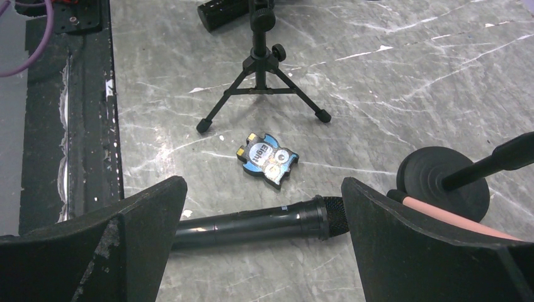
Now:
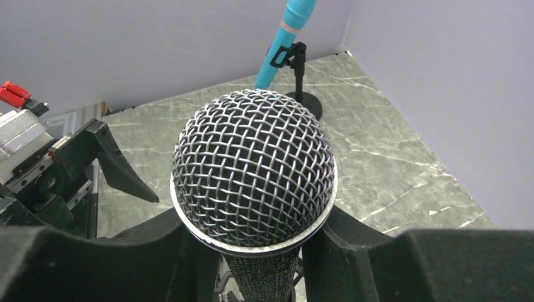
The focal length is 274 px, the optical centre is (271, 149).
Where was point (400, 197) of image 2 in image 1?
[455, 10]
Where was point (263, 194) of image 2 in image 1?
moved
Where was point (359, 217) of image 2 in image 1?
[408, 23]
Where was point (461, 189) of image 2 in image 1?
[524, 7]
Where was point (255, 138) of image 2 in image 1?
moved
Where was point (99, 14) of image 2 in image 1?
out of view
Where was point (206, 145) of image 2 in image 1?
moved
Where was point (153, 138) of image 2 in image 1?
out of view
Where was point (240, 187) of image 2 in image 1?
moved
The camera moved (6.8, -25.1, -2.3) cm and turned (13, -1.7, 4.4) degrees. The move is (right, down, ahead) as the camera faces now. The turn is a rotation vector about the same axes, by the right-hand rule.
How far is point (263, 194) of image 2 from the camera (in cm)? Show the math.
Match in image 1: it moved, so can't triangulate
Depth ≈ 7.2 cm
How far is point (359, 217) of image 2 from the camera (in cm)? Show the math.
Match in image 1: (408, 23)
Lens distortion: small
With the camera's turn undone = (408, 23) rotated by (-13, 1.7, -4.4) degrees = (400, 82)
Parallax in y = 82 - 217 = -135 px
Pixels from centre = 82 - 149 = -67 px
Depth = (focal length · move down - pixels from centre · move ahead) / parallax = (274 · (-25.1) - (-67) · (-2.3)) / (-135) = (-6877.4 - 154.1) / (-135) = -7031.5 / (-135) = 52.1 cm
